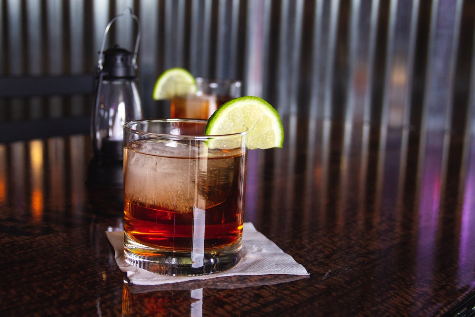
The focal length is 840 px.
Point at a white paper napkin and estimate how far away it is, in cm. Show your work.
Pixel: (247, 264)
Opposite edges: (118, 264), (301, 265)
Size in pixels = sqrt((301 - 118)^2 + (265 - 264)^2) = 183 px
Actual size: about 13.0 cm
Distance from the camera = focal length * actual size / size in pixels = 840 * 13.0 / 183 = 59.7 cm
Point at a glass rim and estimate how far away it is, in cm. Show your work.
Pixel: (176, 137)
Opposite edges: (123, 126), (246, 134)
Size in pixels = sqrt((246 - 123)^2 + (134 - 126)^2) = 123 px
Actual size: about 8.4 cm
Distance from the camera = focal length * actual size / size in pixels = 840 * 8.4 / 123 = 57.4 cm
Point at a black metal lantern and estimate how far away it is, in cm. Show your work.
Pixel: (115, 96)
Opposite edges: (107, 160), (128, 8)
Size in pixels = sqrt((128 - 107)^2 + (160 - 8)^2) = 153 px
Actual size: about 14.9 cm
Distance from the camera = focal length * actual size / size in pixels = 840 * 14.9 / 153 = 81.8 cm
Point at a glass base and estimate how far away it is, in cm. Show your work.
Pixel: (180, 259)
Opposite edges: (125, 256), (238, 262)
Size in pixels = sqrt((238 - 125)^2 + (262 - 256)^2) = 113 px
Actual size: about 7.7 cm
Distance from the camera = focal length * actual size / size in pixels = 840 * 7.7 / 113 = 57.2 cm
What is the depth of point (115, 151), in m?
0.805
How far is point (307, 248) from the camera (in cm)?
64.1
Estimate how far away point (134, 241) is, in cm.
58.0
